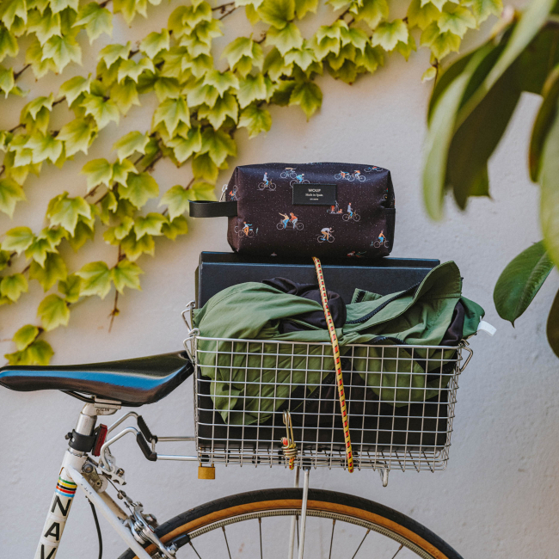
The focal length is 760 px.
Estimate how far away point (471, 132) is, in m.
0.629
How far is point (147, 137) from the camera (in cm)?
133.5
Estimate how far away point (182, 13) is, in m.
1.313
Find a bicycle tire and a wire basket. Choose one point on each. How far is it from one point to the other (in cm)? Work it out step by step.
Bicycle tire: pixel (315, 508), depth ~ 105.8 cm
Wire basket: pixel (311, 404), depth ~ 91.3 cm
Difference in the image plane ~ 16.8 cm
Depth difference = 105.8 - 91.3 = 14.5 cm
Total distance = sqrt(difference in the image plane**2 + depth difference**2) = sqrt(16.8**2 + 14.5**2) = 22.2 cm
